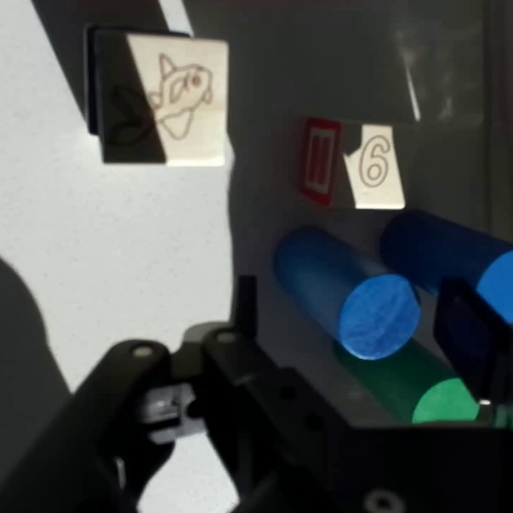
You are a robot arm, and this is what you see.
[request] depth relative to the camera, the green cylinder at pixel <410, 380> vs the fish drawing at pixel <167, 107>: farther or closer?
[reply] Farther
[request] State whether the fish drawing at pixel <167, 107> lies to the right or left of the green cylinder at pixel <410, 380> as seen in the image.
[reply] Left
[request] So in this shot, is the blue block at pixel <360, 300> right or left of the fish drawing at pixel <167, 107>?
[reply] Right
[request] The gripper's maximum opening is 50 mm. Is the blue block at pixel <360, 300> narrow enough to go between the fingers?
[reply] Yes
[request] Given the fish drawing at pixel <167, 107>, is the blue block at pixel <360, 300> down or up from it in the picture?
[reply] Down
